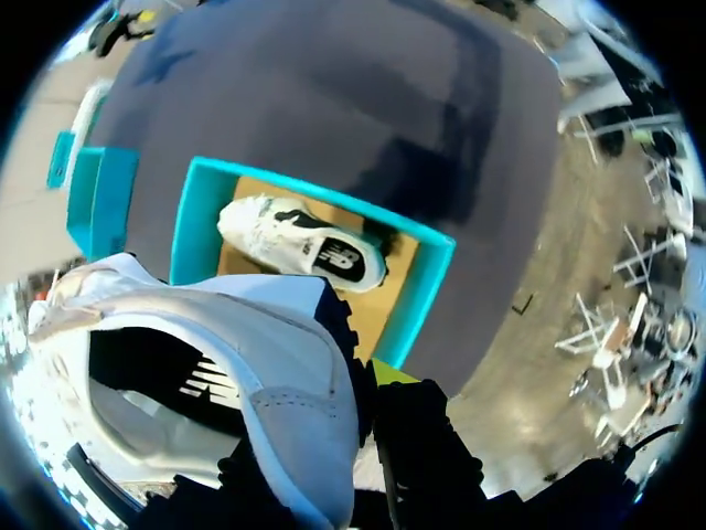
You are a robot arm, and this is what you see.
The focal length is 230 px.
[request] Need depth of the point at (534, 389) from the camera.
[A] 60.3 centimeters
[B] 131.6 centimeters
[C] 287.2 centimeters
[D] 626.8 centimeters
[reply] B
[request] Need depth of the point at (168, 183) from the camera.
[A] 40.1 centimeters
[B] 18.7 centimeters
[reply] A
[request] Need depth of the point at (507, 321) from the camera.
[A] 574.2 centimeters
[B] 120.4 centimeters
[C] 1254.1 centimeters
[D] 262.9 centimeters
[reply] B
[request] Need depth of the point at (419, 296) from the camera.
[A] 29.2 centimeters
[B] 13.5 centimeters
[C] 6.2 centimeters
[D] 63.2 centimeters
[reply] A
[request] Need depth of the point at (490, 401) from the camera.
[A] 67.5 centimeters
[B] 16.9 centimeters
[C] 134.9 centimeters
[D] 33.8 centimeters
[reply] C
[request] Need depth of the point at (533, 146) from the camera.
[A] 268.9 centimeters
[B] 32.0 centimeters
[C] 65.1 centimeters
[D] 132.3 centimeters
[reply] B
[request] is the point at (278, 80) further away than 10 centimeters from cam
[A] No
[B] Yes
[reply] B
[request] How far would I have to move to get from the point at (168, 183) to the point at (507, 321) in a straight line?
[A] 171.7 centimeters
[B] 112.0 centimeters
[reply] A
